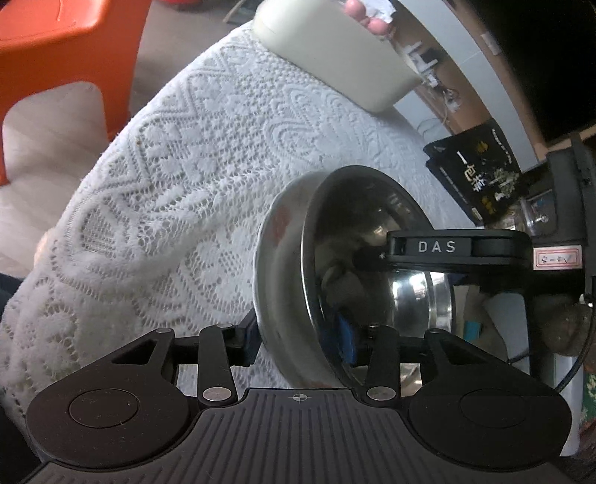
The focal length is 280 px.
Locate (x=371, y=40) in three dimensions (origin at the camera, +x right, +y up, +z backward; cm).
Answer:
(8.5, 24.3, -25.4)

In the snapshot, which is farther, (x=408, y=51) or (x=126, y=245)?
(x=408, y=51)

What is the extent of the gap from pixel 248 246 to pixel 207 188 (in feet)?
0.159

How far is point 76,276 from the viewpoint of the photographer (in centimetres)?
11.1

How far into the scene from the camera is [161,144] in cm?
16.5

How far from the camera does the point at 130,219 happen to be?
13.9cm

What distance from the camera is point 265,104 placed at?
0.243 metres

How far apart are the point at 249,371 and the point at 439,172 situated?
0.468m

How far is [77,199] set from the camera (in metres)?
0.124

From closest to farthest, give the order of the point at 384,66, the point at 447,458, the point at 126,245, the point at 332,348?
the point at 447,458 → the point at 332,348 → the point at 126,245 → the point at 384,66

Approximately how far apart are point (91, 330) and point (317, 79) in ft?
1.200

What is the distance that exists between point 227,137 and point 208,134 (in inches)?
0.66

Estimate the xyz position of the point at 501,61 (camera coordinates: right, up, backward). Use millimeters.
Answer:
(1288, 1177, -1114)

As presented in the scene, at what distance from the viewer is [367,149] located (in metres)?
0.333

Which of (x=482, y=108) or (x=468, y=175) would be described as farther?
(x=482, y=108)

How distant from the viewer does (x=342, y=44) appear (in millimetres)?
266

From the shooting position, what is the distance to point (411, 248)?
143mm
